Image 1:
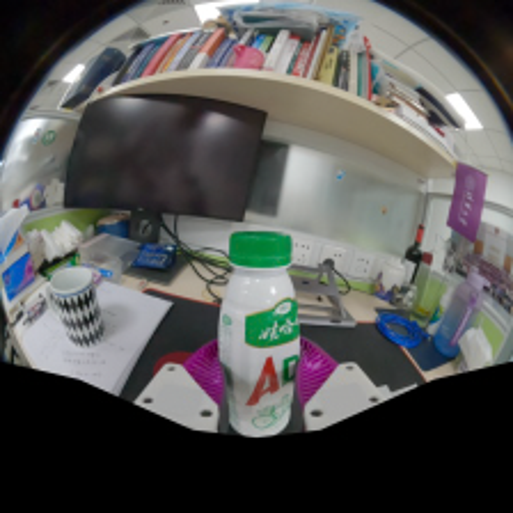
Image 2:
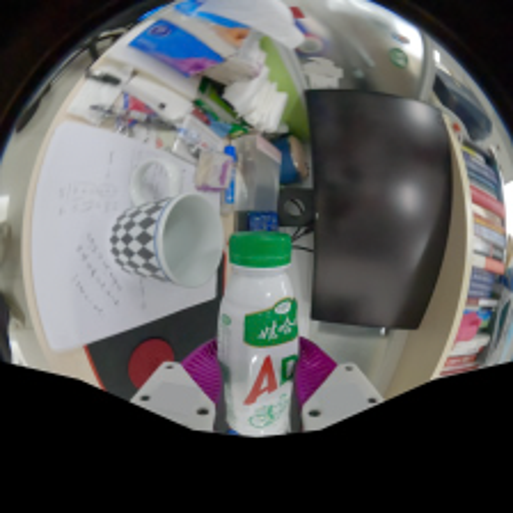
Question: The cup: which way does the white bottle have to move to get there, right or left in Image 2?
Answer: Left.

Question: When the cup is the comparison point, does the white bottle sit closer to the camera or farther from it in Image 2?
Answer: Closer.

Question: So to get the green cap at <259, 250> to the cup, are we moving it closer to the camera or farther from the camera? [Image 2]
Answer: Farther.

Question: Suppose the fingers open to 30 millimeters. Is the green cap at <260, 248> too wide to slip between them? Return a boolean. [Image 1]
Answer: False

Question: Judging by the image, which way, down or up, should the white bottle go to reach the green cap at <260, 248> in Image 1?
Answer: Up.

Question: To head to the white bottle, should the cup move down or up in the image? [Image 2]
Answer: Down.

